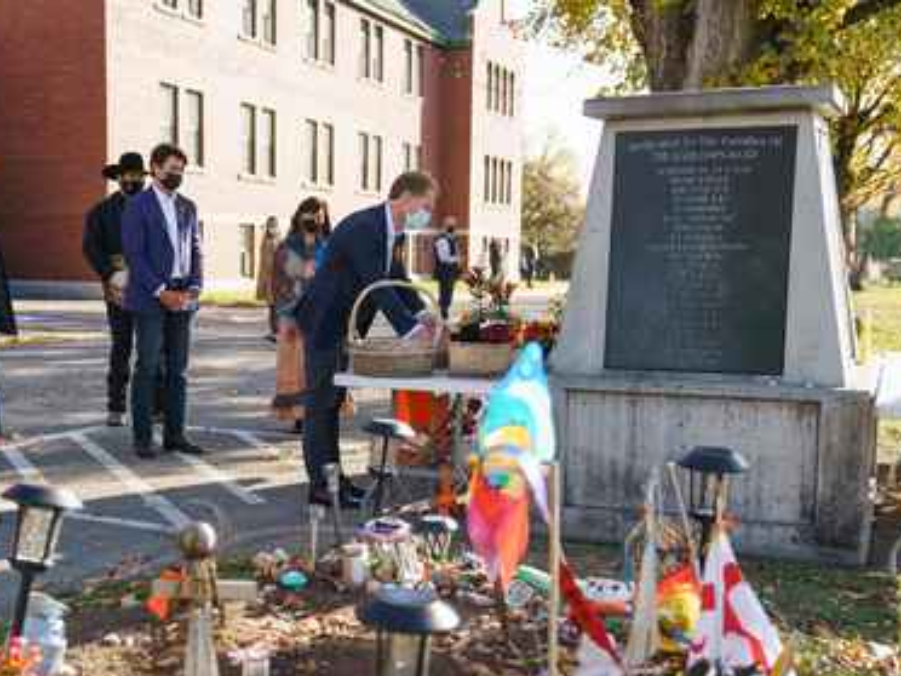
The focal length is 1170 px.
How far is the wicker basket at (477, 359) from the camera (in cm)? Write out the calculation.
Opposite edges: (447, 357), (513, 360)
True span: about 36.0 cm
Span in pixels = sqrt((513 - 447)^2 + (360 - 357)^2) = 66 px
Depth = focal length * true span / span in pixels = 1170 * 36.0 / 66 = 638.2 cm
